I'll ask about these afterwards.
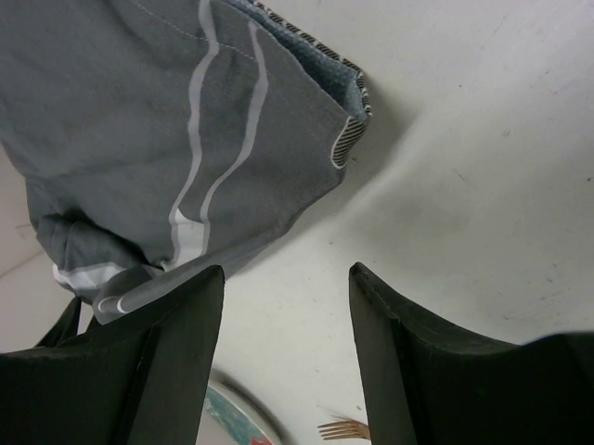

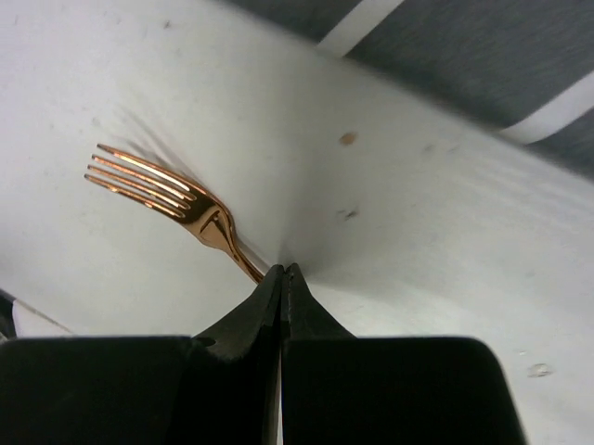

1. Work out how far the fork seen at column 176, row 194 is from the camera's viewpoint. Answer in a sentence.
The distance between the camera and the fork seen at column 176, row 194 comes out to 151 mm.
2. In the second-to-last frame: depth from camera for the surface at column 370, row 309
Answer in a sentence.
The surface at column 370, row 309 has a depth from the camera of 107 mm.
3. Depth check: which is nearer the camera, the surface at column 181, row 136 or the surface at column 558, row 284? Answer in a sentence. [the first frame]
Of the surface at column 181, row 136 and the surface at column 558, row 284, the camera is closer to the surface at column 558, row 284.
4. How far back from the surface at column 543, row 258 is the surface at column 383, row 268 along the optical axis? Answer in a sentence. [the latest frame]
Along the depth axis, the surface at column 383, row 268 lies beyond the surface at column 543, row 258 by 22 mm.
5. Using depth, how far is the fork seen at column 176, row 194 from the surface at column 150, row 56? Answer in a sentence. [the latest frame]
A straight line from the fork seen at column 176, row 194 to the surface at column 150, row 56 would be 52 mm long.
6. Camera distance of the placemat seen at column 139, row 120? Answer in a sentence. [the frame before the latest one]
The placemat seen at column 139, row 120 is at a depth of 244 mm.
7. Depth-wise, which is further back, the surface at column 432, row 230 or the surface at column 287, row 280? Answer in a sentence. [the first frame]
Looking at the surface at column 432, row 230 and the surface at column 287, row 280, the one further back is the surface at column 287, row 280.
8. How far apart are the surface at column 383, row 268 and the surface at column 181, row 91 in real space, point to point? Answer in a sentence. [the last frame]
The estimated distance from the surface at column 181, row 91 to the surface at column 383, row 268 is 95 mm.
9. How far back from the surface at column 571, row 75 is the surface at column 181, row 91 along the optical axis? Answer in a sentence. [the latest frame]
The camera's distance to the surface at column 181, row 91 is greater than its distance to the surface at column 571, row 75 by 44 mm.
